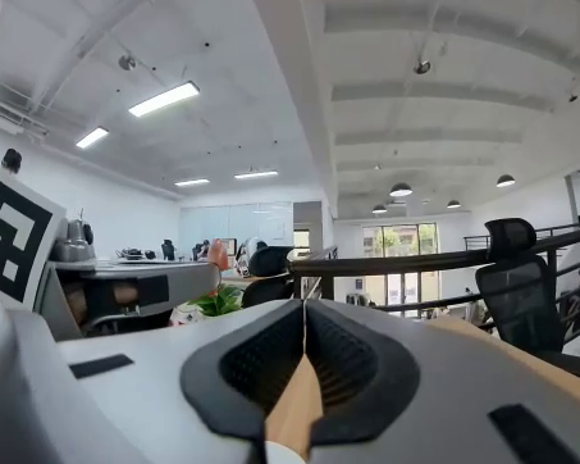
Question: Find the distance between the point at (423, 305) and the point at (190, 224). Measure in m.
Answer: ~7.042m

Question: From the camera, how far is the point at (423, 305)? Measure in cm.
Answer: ~79.5cm

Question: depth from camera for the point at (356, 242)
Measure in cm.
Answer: ~654.0cm

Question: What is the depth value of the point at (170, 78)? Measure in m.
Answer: ~2.320m

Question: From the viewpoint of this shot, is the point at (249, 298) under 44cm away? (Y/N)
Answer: N

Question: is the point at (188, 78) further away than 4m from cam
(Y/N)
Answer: N

